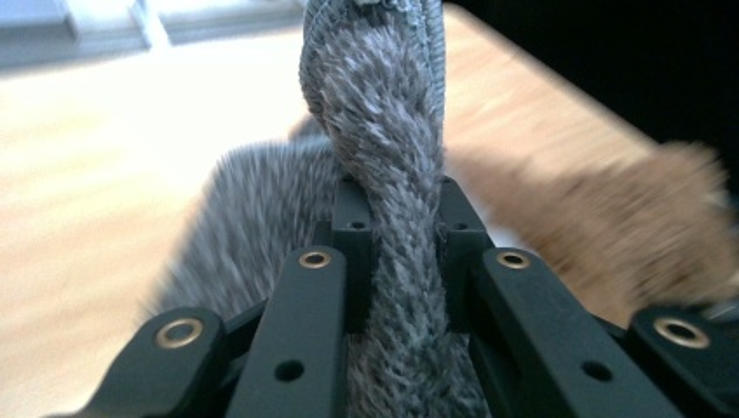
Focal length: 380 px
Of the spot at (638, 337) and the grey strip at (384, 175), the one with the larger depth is the grey strip at (384, 175).
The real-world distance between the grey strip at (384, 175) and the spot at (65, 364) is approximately 0.23 m.
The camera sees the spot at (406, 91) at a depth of 0.09 m.
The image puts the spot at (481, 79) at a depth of 0.47 m.
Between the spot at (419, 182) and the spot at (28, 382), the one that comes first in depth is the spot at (419, 182).
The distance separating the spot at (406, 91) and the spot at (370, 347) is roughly 0.06 m.
